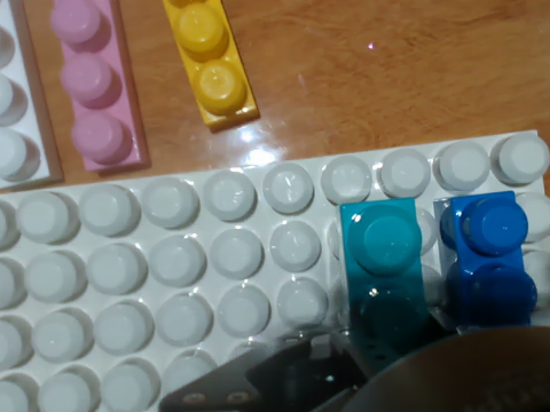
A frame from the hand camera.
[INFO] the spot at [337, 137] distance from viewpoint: 31 cm.
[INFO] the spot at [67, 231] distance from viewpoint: 28 cm.
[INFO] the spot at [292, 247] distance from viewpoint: 28 cm.
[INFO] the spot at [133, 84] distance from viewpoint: 31 cm.
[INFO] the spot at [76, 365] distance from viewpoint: 28 cm.
